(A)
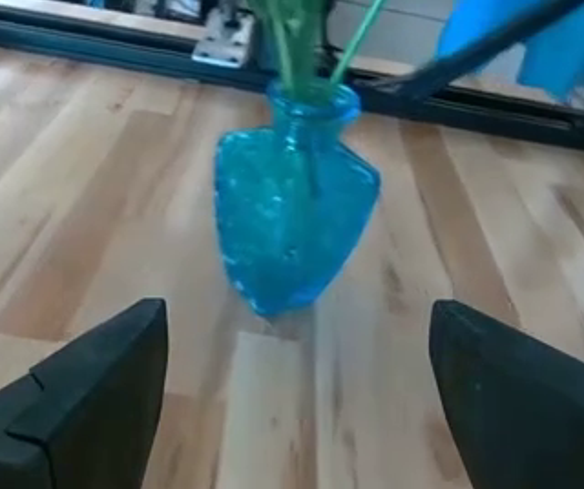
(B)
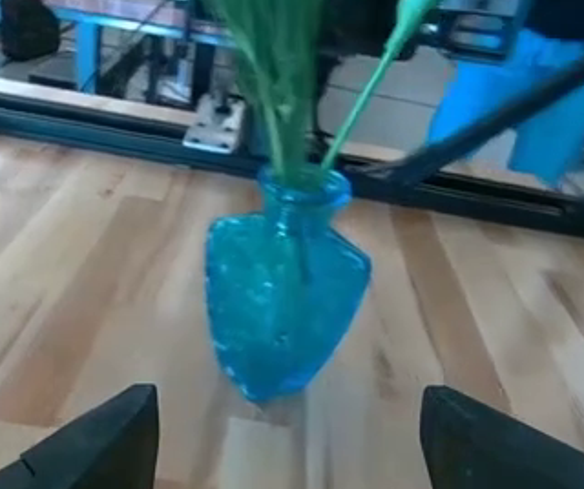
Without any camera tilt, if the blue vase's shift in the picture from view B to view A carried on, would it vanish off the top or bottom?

Top

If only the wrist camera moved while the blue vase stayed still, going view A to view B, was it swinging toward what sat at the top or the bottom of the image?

The top

